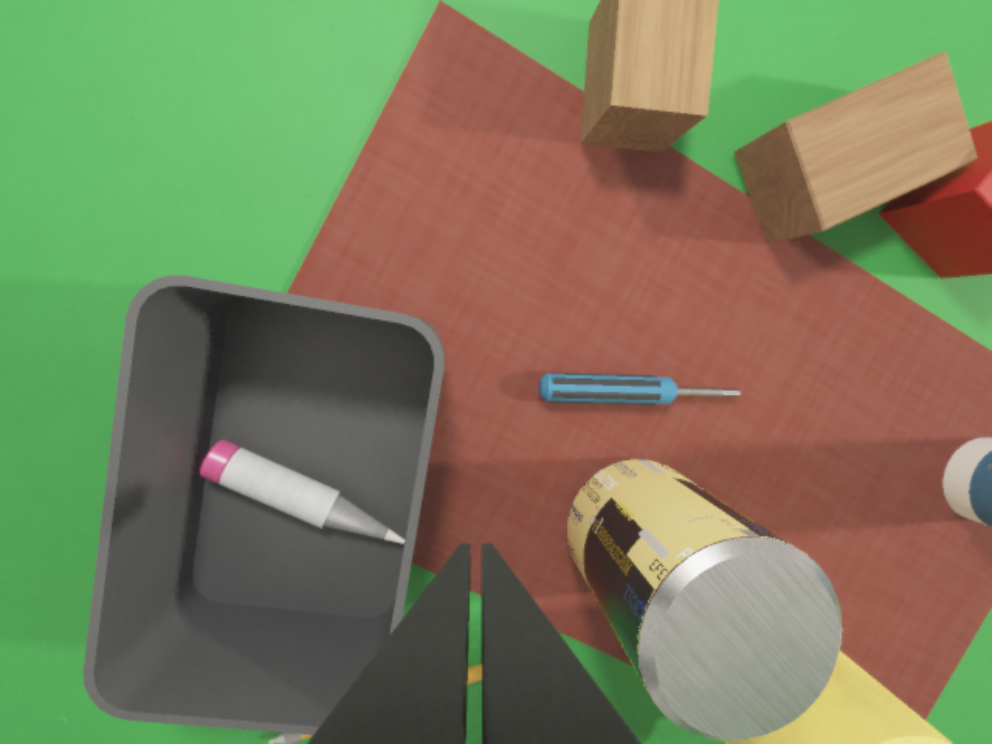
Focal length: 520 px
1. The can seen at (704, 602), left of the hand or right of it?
Right.
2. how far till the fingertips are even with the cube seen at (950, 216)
11.2 cm.
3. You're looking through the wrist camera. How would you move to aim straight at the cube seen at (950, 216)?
23.0 cm right, 11.6 cm up.
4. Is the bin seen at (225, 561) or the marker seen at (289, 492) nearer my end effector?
The marker.
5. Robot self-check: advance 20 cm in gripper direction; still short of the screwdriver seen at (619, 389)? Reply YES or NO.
NO.
